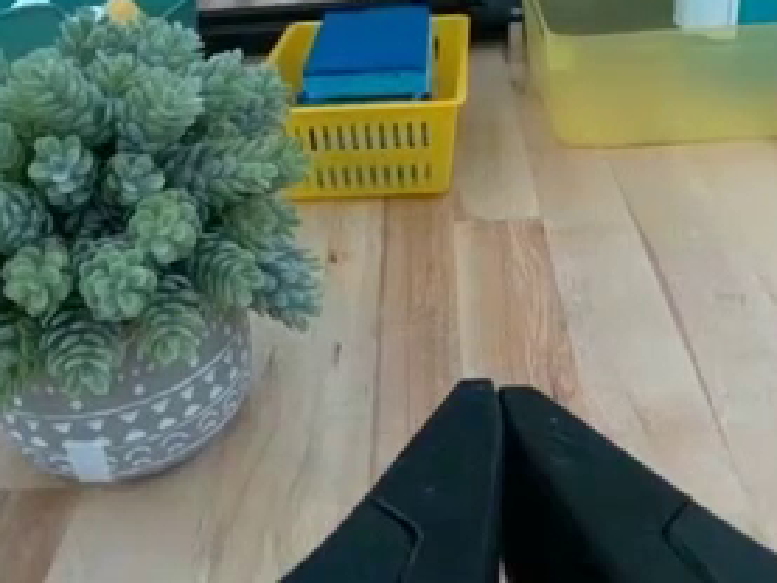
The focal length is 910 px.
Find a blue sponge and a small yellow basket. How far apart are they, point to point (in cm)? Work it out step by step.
Blue sponge: at (368, 63), depth ≈ 47.4 cm
Small yellow basket: at (380, 144), depth ≈ 45.9 cm
Offset in the image plane ≈ 4.5 cm
Depth offset = 47.4 - 45.9 = 1.5 cm
Distance = √(offset in the image plane² + depth offset²) = √(4.5² + 1.5²) = 4.7 cm
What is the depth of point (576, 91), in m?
0.498
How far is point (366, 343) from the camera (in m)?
0.372
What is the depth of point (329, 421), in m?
0.331
